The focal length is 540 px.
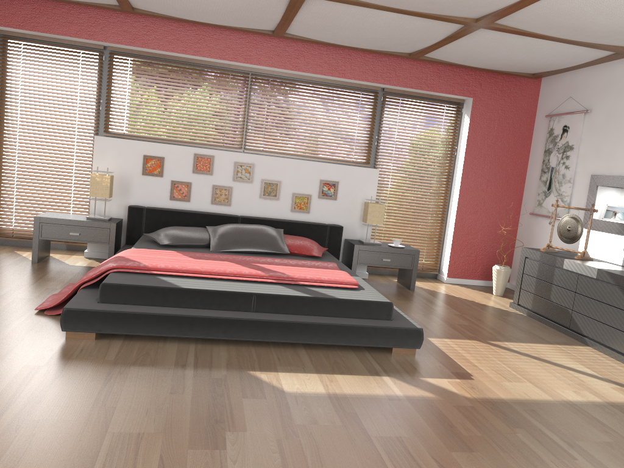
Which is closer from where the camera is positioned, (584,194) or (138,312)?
(138,312)

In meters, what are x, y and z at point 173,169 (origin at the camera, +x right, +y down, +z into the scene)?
(-1.39, -0.65, 5.41)

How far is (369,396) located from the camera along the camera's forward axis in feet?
9.10

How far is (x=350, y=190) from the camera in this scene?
5.78 m

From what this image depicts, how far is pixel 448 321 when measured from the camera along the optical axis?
14.7 feet

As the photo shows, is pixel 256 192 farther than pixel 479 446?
Yes

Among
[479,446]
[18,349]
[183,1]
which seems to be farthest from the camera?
[183,1]

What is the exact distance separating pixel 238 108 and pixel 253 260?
214 cm

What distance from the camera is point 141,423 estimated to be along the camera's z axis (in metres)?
2.23

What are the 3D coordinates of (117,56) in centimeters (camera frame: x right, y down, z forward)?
(-198, -180, 548)

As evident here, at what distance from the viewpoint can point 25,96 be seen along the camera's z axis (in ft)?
17.5

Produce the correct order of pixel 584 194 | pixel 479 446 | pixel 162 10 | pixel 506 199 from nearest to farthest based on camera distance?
pixel 479 446, pixel 162 10, pixel 584 194, pixel 506 199

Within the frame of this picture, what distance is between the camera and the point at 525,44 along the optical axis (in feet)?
14.8

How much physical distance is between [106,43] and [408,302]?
3837 mm

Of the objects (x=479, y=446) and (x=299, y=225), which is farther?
(x=299, y=225)

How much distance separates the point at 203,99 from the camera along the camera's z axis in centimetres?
563

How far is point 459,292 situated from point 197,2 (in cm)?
379

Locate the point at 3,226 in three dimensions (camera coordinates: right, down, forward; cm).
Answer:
(-311, -7, 546)

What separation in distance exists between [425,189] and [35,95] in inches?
168

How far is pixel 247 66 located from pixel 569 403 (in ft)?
14.2

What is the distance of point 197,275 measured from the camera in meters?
3.62

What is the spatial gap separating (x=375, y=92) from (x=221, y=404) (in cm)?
435

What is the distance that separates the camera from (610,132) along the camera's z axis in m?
4.99
